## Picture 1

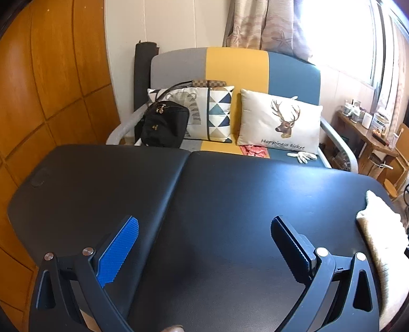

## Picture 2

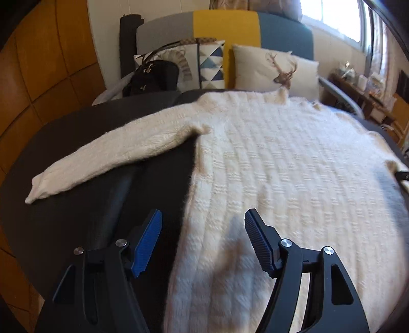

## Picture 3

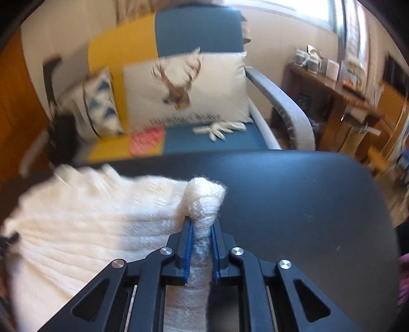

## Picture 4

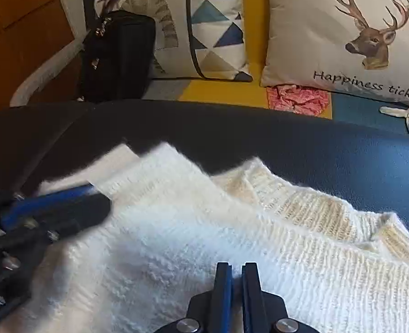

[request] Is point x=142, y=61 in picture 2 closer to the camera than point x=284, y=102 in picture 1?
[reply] Yes.
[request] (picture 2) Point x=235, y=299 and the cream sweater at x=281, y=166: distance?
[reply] 15.4 centimetres.
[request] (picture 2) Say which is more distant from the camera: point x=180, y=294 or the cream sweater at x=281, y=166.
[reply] The cream sweater at x=281, y=166.
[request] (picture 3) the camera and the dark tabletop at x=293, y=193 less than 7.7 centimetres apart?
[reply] No.
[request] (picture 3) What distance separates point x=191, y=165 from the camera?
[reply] 22.5 centimetres.
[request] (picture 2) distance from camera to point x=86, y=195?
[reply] 17.7 centimetres.
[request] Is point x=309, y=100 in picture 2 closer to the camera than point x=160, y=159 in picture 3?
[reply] No.
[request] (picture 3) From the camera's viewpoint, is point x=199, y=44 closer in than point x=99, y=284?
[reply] No.
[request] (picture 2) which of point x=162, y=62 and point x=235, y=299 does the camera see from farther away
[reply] Point x=162, y=62.
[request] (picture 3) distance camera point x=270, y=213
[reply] 16.5 centimetres.
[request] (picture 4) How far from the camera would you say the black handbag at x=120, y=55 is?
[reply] 62.9 centimetres.
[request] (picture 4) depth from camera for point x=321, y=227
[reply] 16.7 centimetres.
